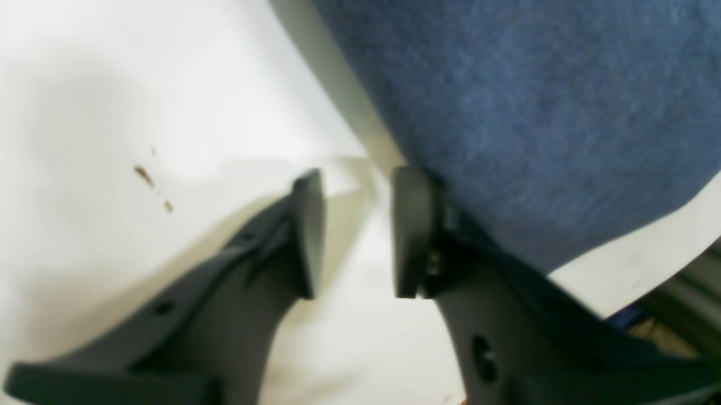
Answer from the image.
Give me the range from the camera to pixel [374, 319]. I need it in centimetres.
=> 15 centimetres.
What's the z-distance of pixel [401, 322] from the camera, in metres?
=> 0.15 metres.
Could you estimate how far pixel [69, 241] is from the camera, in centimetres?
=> 14 centimetres.
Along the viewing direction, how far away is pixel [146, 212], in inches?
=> 5 inches.
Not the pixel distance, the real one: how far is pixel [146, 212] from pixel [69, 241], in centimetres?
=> 4 centimetres.
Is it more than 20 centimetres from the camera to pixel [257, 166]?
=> No.
